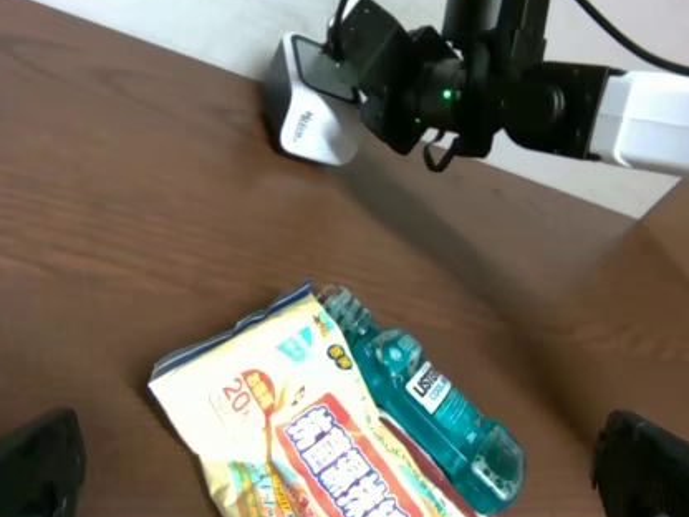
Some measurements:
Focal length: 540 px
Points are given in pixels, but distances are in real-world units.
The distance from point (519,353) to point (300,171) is 27 cm.
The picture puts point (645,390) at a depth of 59 cm.
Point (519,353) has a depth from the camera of 51 cm.
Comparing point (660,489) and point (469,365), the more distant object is point (469,365).
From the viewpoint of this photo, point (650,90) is 31 cm away.
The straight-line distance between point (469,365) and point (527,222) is 35 cm.
